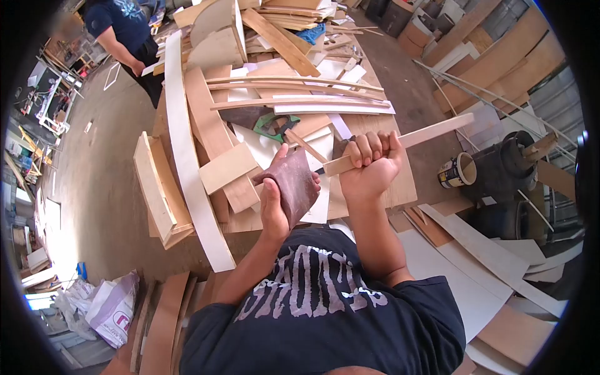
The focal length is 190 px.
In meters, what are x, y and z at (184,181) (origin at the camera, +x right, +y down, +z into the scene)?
(-0.424, 0.002, 0.629)

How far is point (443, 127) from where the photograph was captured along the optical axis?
30.0 centimetres

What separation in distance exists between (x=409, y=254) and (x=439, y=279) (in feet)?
2.853

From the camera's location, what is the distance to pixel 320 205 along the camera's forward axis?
692 mm

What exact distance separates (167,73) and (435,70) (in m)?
2.795

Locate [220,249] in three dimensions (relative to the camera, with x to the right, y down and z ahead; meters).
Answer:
(-0.280, 0.250, 0.627)

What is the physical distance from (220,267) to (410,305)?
651 millimetres

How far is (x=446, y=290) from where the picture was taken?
230 mm

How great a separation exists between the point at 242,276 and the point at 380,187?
12.12 inches

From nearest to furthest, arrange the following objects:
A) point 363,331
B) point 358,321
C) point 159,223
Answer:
point 363,331 → point 358,321 → point 159,223

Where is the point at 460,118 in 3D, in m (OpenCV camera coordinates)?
(0.373, -0.142, 0.305)

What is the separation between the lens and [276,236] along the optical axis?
31.5 centimetres

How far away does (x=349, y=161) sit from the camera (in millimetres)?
296

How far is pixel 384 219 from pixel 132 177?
2031mm

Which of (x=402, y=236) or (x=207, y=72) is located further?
(x=402, y=236)

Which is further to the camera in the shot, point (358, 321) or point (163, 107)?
point (163, 107)

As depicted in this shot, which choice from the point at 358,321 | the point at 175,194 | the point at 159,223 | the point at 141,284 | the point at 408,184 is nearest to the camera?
the point at 358,321

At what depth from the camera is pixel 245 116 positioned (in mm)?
686

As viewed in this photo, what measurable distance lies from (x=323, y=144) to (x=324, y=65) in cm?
44.2

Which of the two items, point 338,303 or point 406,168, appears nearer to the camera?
point 338,303

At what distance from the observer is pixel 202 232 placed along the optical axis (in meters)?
0.632

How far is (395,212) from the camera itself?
60.78 inches

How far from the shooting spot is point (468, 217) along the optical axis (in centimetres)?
126.1
